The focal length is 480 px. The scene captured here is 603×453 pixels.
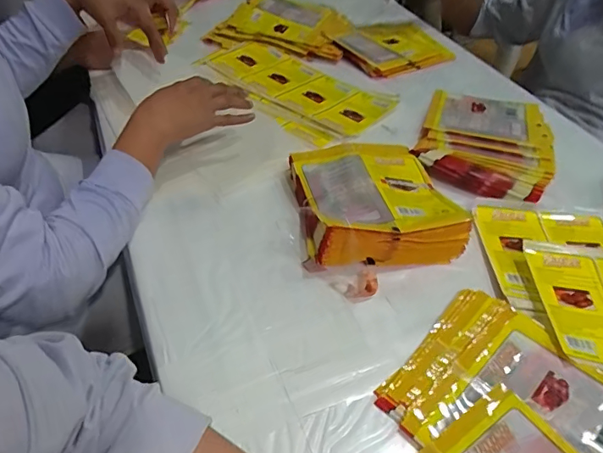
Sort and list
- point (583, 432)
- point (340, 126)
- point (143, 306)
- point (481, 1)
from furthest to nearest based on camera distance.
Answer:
1. point (481, 1)
2. point (340, 126)
3. point (143, 306)
4. point (583, 432)

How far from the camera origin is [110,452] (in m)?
0.310

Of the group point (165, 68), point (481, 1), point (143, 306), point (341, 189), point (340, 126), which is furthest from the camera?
point (481, 1)

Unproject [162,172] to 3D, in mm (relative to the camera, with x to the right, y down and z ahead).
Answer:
(-188, -73, 648)

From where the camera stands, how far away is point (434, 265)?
22.32 inches

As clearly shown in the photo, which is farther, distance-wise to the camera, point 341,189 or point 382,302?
point 341,189

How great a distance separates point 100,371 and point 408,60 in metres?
0.806

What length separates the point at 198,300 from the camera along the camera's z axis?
499 millimetres

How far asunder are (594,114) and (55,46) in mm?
973

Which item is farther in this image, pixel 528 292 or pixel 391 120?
pixel 391 120

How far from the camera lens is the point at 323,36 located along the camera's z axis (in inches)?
37.72

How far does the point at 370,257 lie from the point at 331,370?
0.149m

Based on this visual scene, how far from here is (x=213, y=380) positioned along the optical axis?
435mm

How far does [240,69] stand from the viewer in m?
0.880

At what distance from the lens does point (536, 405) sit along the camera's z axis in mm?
433

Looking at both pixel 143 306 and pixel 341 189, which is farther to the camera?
pixel 341 189

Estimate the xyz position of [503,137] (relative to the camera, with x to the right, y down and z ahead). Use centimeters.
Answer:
(30.7, -13.5, 73.0)

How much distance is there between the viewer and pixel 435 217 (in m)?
0.556

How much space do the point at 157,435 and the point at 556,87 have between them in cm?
103.0

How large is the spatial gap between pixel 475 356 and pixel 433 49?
72.4cm

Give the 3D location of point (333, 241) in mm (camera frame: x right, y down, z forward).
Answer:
(35, 16, 533)

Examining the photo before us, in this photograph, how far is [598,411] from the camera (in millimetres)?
424

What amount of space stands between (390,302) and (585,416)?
199 mm
